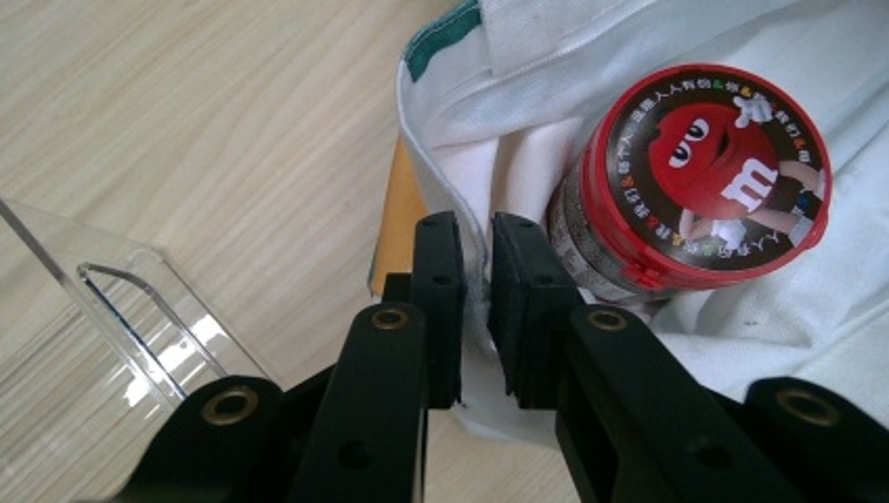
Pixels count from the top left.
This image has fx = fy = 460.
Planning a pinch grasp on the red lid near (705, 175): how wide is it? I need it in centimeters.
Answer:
6.6
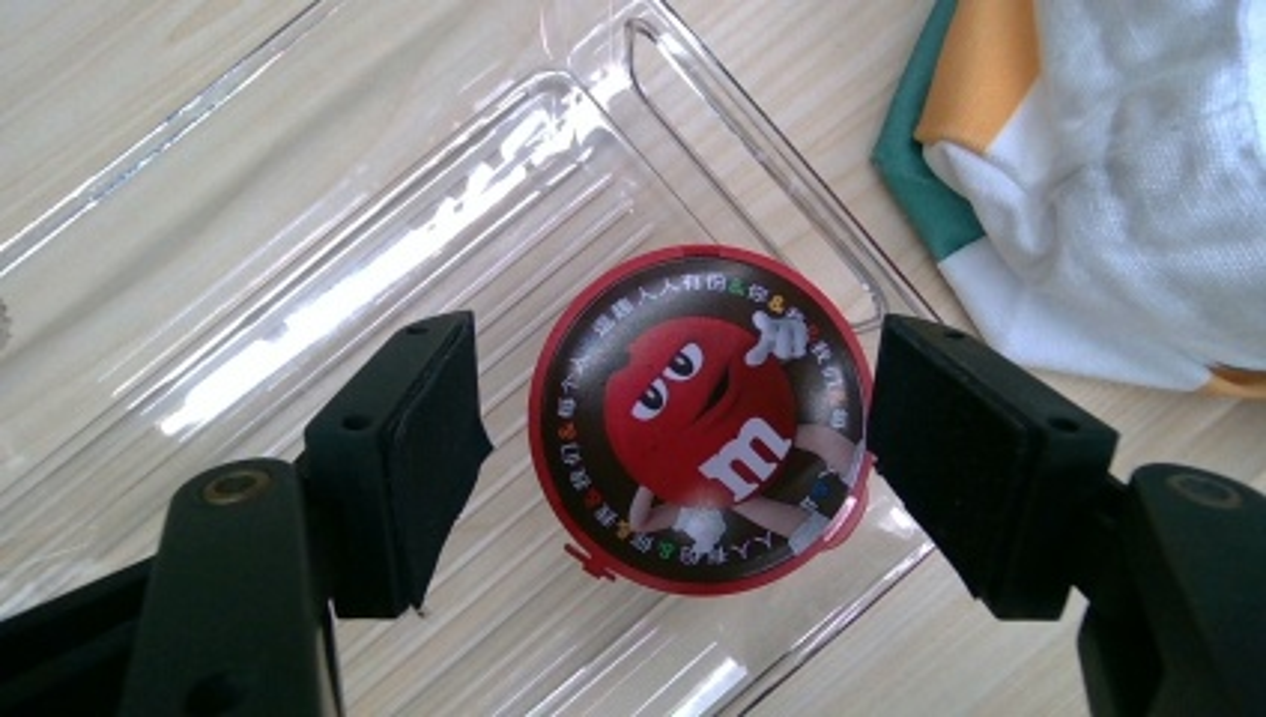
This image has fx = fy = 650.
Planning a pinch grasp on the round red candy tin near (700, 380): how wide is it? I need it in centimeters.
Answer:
6.0
